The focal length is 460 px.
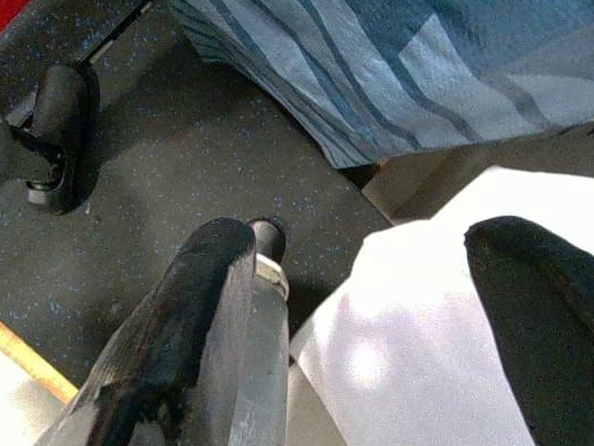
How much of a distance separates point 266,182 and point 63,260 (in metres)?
0.304

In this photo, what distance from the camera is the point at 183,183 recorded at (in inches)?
24.76

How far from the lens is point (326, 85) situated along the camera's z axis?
0.338 metres

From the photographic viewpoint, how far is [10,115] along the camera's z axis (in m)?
0.611

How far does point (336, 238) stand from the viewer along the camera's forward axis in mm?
644

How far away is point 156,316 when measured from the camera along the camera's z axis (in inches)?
2.53

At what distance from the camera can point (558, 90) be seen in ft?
0.727

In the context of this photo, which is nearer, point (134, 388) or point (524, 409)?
point (134, 388)

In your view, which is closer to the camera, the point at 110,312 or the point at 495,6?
the point at 495,6

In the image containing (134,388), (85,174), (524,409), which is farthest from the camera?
(85,174)

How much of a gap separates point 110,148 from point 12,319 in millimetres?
282

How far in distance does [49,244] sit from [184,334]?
66.0 cm

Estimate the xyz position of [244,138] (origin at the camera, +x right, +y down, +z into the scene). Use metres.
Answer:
(-0.072, -0.116, 0.621)

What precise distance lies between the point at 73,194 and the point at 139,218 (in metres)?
0.096

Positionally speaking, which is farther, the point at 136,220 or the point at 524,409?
the point at 136,220

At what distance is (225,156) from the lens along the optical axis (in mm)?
625

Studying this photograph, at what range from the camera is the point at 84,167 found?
62.4cm

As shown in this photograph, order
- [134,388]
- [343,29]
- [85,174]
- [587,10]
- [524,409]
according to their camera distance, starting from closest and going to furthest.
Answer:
1. [134,388]
2. [524,409]
3. [587,10]
4. [343,29]
5. [85,174]

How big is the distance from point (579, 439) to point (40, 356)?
2.414 feet

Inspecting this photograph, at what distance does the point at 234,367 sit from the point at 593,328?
2.14 inches

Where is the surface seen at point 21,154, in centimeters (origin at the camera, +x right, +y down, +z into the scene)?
(-29.4, -7.3, 48.3)

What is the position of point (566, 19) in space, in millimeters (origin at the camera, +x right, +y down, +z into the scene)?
(101, -76, 166)

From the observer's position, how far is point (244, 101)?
0.613m
